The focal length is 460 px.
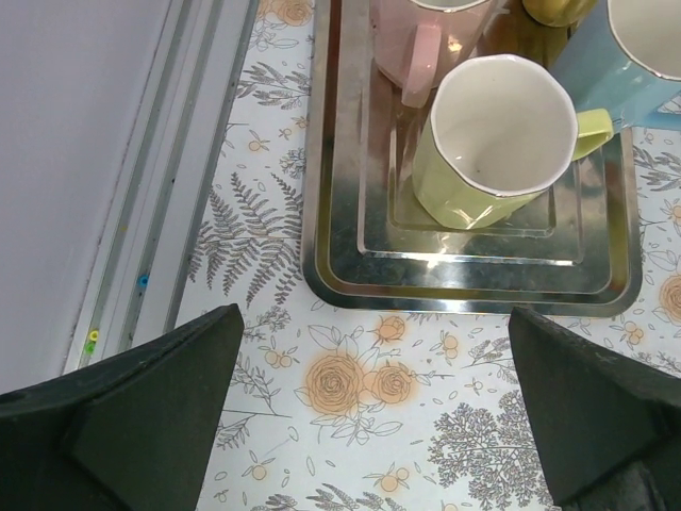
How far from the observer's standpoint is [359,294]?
33.4 cm

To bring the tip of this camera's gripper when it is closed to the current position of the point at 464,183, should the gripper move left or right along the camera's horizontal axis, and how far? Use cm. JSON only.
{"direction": "right", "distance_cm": 5.5}

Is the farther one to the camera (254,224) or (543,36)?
(543,36)

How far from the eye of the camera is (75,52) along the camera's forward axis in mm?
324

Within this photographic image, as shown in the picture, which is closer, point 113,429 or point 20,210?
point 113,429

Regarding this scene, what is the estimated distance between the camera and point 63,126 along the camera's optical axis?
0.328m

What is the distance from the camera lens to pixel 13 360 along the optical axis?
1.056 ft

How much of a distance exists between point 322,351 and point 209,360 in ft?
0.685

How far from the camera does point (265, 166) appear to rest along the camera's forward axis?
357 millimetres

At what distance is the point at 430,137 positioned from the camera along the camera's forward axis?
24.4cm

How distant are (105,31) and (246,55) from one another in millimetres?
100

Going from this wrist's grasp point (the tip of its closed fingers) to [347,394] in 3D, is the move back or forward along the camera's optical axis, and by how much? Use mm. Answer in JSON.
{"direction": "forward", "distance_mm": 175}

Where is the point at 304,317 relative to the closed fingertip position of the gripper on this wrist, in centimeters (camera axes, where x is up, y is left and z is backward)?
(-2.5, 3.6, -18.6)

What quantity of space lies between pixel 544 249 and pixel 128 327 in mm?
324

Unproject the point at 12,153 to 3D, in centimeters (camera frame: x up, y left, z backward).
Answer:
(6.0, 19.4, -28.7)

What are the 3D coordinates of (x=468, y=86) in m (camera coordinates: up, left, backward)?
(0.099, -0.075, -0.263)

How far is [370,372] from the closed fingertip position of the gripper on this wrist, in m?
0.189

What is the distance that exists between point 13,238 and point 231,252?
131 millimetres

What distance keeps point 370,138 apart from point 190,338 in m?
0.274

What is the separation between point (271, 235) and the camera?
34.6cm

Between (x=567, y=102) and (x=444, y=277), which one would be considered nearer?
(x=567, y=102)

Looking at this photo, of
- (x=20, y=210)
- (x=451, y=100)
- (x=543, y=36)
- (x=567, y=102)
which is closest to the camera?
(x=567, y=102)

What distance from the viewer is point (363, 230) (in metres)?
0.345

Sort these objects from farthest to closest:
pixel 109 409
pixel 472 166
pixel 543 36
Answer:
pixel 543 36 → pixel 472 166 → pixel 109 409

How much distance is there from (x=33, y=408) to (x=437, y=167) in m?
0.218

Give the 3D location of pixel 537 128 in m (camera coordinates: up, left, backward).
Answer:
(0.077, -0.120, -0.268)

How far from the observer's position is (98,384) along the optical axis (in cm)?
8.7
